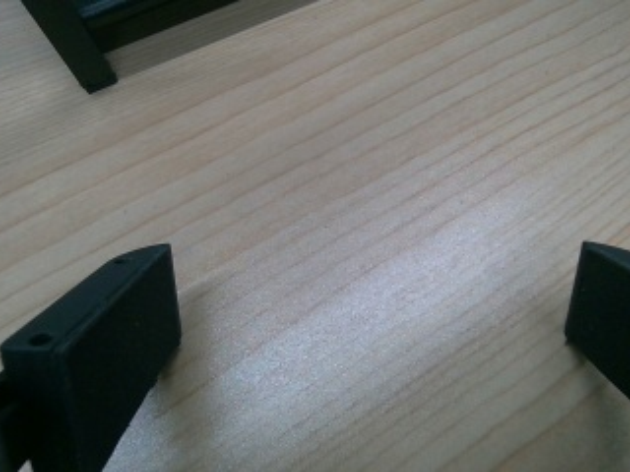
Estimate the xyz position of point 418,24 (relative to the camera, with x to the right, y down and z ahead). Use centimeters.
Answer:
(4.0, -8.1, 16.2)

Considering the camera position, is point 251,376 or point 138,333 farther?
point 251,376

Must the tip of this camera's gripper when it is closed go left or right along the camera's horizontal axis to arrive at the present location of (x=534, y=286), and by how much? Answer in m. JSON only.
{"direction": "right", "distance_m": 0.045}

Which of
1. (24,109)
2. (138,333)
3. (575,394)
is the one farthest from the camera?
(24,109)

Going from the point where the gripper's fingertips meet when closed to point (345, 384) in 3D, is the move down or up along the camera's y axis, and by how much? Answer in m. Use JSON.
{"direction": "down", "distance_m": 0.027}

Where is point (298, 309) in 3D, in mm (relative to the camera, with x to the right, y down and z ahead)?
(-4, 19, 110)

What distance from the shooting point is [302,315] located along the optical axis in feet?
0.358

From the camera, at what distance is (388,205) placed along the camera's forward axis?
12.4cm

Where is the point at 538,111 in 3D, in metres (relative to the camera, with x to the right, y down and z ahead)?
(0.074, -0.042, 0.139)

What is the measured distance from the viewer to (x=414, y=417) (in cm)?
9.6

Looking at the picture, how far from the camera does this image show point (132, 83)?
0.151 metres

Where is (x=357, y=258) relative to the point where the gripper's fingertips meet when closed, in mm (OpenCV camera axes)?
(-1, -1, 3)

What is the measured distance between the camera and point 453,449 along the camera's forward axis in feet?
0.305

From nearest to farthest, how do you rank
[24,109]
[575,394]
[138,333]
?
[138,333]
[575,394]
[24,109]

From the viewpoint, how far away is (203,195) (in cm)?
12.8

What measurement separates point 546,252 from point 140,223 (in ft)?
0.374

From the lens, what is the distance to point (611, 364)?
7.9cm

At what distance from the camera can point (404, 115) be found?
0.140 meters

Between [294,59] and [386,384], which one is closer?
[386,384]

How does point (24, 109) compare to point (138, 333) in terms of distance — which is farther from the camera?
point (24, 109)

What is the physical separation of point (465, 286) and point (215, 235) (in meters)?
0.070

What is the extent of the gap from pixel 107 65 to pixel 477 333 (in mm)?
143

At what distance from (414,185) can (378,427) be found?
0.222 feet

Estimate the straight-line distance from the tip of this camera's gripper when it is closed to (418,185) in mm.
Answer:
32

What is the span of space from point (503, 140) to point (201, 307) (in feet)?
0.341

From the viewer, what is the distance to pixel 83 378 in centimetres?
6.1

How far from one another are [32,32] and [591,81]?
20.8 cm
